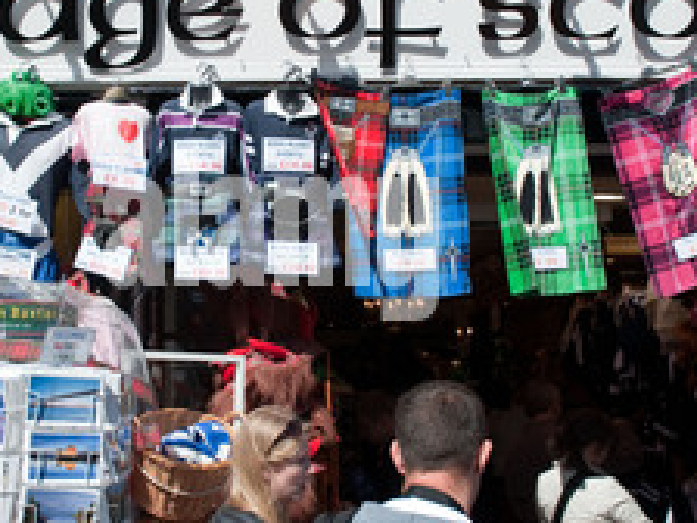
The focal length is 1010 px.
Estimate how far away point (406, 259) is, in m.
4.910
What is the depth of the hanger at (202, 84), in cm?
500.8
